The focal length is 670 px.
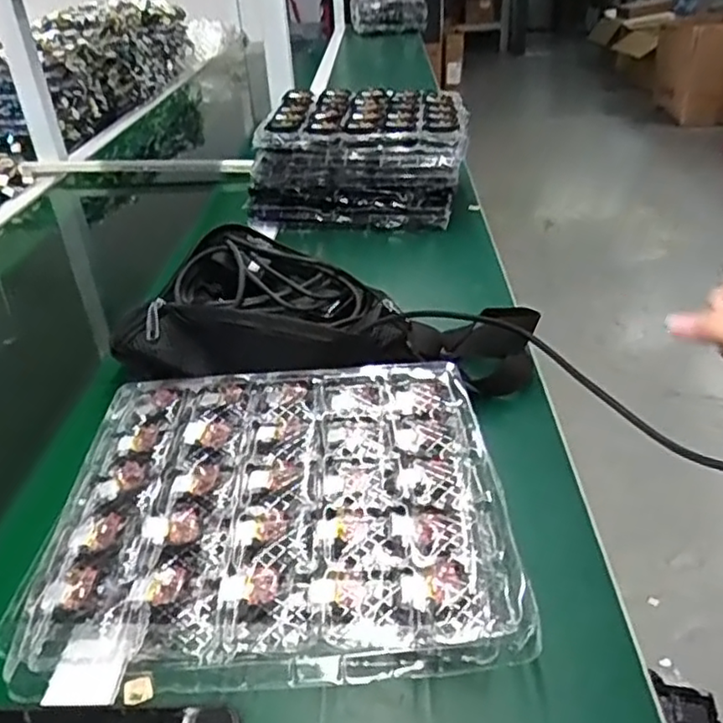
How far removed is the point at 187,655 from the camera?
352 mm

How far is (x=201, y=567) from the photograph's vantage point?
0.403 meters

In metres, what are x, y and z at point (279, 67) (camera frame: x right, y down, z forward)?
(-0.141, -0.504, 1.166)

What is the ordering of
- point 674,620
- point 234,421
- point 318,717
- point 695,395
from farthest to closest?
point 695,395
point 674,620
point 234,421
point 318,717

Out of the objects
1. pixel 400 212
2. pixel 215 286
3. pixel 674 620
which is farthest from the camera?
pixel 674 620

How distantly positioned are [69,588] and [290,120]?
75.0 centimetres

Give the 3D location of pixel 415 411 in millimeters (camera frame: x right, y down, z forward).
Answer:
(42, 39, 523)

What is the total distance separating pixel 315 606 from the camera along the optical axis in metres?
0.380

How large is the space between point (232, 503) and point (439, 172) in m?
0.600

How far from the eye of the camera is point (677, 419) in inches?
67.30

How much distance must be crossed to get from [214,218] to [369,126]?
19.78 inches

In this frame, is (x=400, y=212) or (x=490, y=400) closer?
(x=490, y=400)

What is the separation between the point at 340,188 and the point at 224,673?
0.713 metres

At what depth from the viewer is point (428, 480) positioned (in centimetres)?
46.2

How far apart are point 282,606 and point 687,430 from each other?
5.171 ft

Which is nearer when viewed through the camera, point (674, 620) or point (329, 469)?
point (329, 469)

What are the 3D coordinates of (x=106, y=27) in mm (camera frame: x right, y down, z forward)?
(-614, -805, 1637)

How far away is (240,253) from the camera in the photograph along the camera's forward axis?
62.7 cm

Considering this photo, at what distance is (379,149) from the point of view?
2.964ft

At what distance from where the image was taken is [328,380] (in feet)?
1.823

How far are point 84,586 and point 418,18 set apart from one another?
2.673 metres

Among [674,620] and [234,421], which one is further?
[674,620]

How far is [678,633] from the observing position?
119.4cm
